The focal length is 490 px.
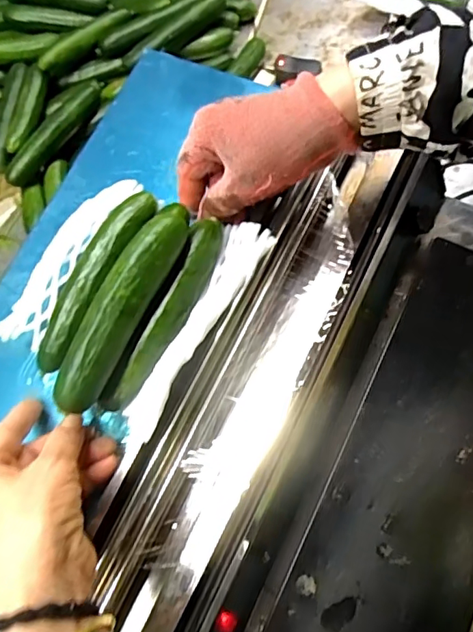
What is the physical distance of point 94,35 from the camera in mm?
624

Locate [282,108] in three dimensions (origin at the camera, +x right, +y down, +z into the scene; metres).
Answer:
(0.028, -0.125, 0.299)

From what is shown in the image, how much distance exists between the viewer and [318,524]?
1.178 feet

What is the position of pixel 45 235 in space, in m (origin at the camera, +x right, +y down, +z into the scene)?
(-0.161, -0.067, 0.420)

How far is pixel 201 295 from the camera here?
348mm

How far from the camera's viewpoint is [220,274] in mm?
352

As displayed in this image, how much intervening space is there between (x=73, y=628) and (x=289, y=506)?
6.71 inches

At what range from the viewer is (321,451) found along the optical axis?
0.370 metres

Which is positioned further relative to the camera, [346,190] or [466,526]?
[346,190]

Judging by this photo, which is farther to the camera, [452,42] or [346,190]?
[346,190]

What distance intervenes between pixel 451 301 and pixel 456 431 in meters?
0.104

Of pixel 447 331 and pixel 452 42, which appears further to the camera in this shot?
pixel 447 331

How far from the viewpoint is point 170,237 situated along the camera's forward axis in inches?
12.80

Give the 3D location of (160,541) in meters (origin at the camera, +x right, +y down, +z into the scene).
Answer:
(-0.050, 0.149, 0.328)

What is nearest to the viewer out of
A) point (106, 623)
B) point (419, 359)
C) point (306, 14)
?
point (106, 623)

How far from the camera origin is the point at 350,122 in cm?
28.9

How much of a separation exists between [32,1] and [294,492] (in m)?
0.694

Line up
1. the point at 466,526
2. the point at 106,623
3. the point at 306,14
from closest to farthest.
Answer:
the point at 106,623
the point at 466,526
the point at 306,14

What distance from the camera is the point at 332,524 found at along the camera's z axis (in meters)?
0.358

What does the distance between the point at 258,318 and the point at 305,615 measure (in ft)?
0.708

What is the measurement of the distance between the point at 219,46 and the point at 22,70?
0.254 metres

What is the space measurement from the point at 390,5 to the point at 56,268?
51.8 centimetres

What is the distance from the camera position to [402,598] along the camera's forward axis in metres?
0.338
